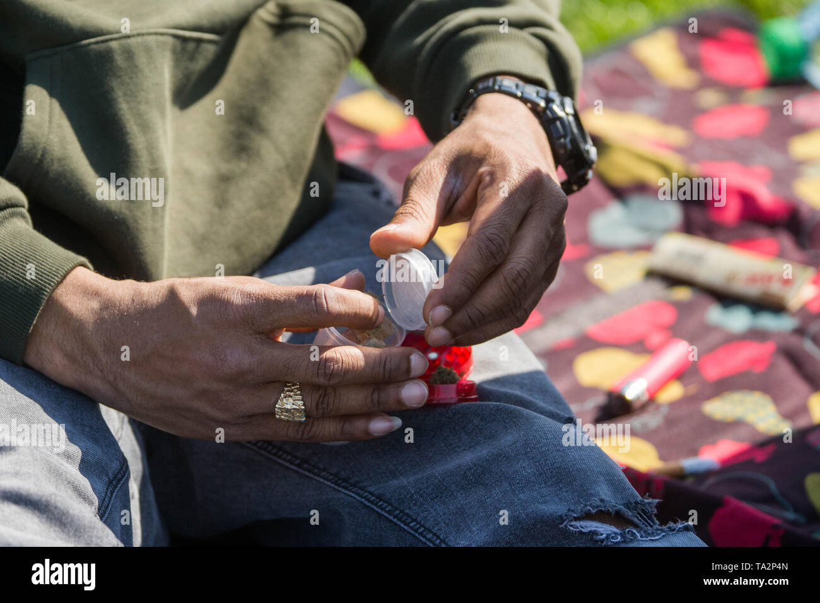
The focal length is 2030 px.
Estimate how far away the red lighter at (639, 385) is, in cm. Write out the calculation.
Edge pixels: (597, 422), (691, 345)
Real span ≈ 7.5 cm
Span in the image = √((691 - 597)² + (422 - 345)²) = 122 px
Depth = focal length · real span / span in the image = 2030 · 7.5 / 122 = 124.8 cm
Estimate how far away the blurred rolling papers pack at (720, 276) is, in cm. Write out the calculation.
Edge pixels: (650, 252), (812, 295)
Real span ≈ 11.4 cm
Span in the image = √((812 - 650)² + (295 - 252)²) = 168 px
Depth = focal length · real span / span in the image = 2030 · 11.4 / 168 = 137.8 cm
